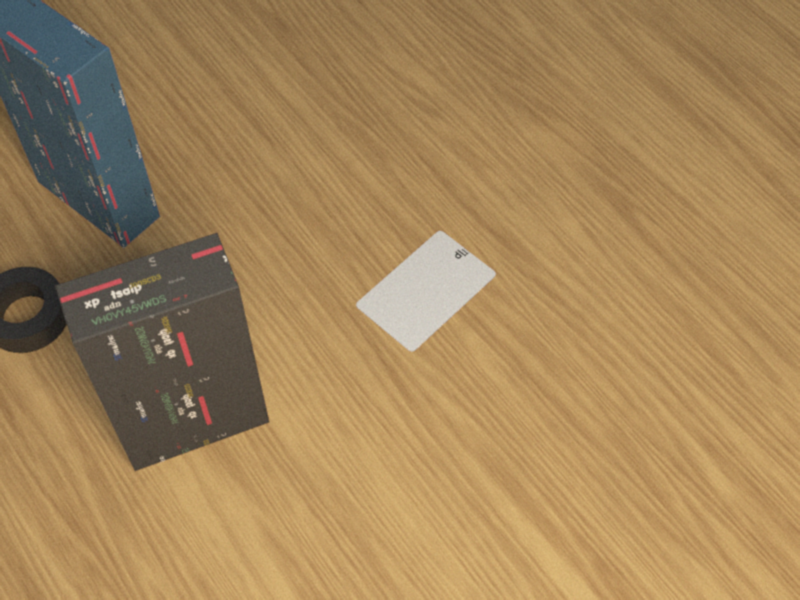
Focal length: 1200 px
how far behind the box at (167, 350), depth-wise, is the card at (425, 290)? Answer in cm.
Answer:
16.8
Estimate, in the real 3D scene, the distance from the box at (167, 350) to the card at (425, 290). Answer in cm.
Answer:
22.5
depth from camera for the surface at (20, 323)
Answer in cm.
Answer:
79.4
how far away is the surface at (235, 440) from the surface at (41, 98)
Answer in cm.
Answer:
24.5
Depth to the surface at (400, 537), please. Answer in cm.
Answer:
73.5
I want to know how far the surface at (133, 445) is from the camera. Answer in cm.
Answer:
73.0
How far away from the viewer does the surface at (235, 440) sit? Answer in cm.
Answer:
77.0
